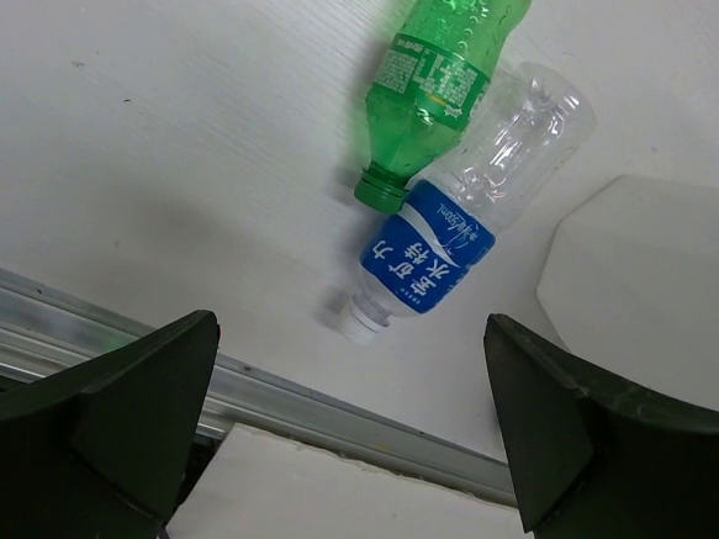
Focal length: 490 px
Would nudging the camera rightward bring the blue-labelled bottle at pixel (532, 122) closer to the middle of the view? Yes
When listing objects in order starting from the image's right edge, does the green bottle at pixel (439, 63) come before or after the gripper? Before
